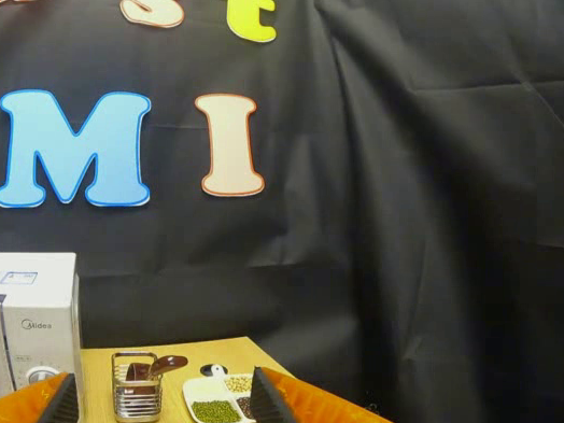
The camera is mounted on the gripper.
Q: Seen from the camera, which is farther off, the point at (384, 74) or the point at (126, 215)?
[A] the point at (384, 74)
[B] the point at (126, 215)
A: A
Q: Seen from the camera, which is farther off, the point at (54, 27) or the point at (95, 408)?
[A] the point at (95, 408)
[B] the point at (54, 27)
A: B
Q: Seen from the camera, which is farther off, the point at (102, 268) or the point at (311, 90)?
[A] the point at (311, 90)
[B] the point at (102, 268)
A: A
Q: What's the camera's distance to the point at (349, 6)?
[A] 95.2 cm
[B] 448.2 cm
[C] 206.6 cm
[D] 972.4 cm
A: A
